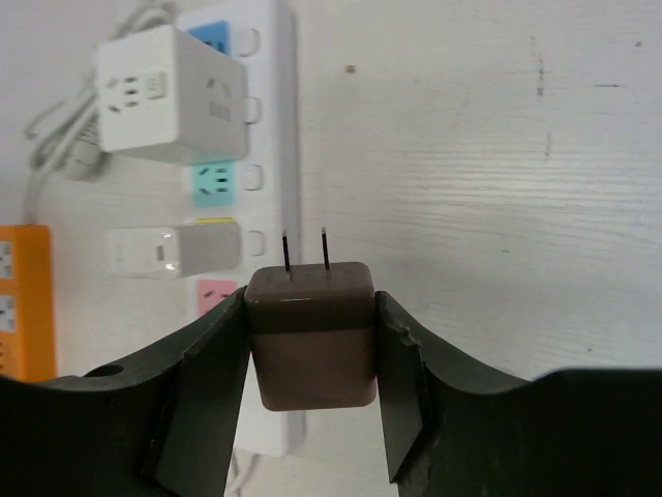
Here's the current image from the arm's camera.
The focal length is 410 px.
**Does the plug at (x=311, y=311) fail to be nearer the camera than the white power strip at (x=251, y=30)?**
no

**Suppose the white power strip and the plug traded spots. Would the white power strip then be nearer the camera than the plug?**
yes

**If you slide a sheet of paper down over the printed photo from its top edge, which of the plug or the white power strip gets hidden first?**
the white power strip

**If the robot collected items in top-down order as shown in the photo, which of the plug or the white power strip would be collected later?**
the plug

